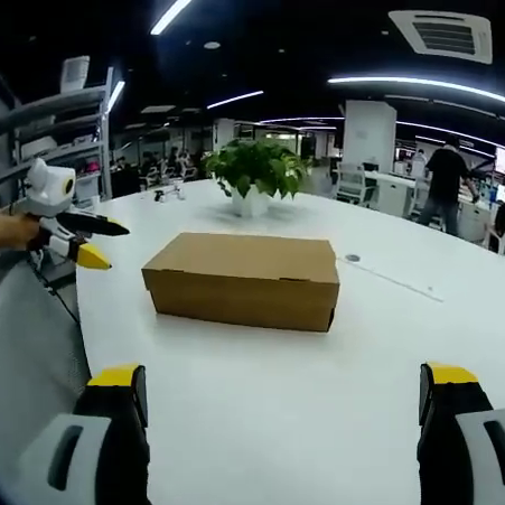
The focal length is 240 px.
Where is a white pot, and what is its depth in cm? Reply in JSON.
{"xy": [252, 206], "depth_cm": 84.1}
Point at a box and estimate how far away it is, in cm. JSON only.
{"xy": [272, 282], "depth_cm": 31.2}
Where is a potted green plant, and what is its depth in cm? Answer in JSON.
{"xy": [252, 170], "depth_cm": 74.2}
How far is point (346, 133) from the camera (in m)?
4.953
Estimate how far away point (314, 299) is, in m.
0.320
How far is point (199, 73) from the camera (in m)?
3.363
